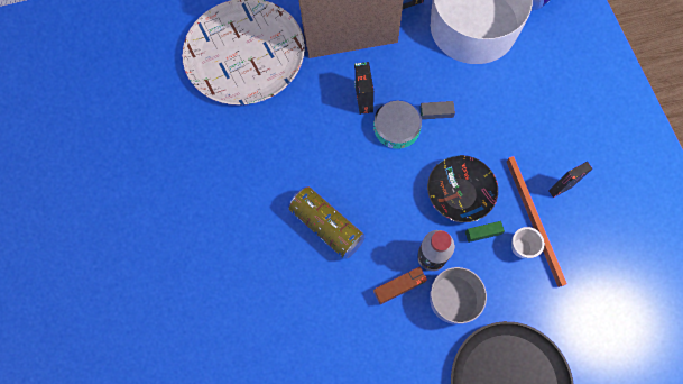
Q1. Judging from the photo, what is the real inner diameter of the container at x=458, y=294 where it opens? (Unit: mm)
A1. 82

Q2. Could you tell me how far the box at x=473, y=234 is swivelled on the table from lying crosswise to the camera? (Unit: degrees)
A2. 13

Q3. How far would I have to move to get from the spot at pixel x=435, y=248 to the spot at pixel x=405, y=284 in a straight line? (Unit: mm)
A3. 105

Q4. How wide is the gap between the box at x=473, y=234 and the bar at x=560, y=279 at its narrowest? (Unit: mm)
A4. 56

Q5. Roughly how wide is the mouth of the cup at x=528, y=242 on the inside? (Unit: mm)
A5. 44

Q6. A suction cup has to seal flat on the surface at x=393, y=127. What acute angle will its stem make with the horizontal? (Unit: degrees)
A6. 90

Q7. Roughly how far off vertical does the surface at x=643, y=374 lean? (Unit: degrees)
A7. 90

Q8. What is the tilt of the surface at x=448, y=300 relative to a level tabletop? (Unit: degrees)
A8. 0

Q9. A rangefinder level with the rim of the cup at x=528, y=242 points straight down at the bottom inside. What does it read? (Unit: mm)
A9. 40

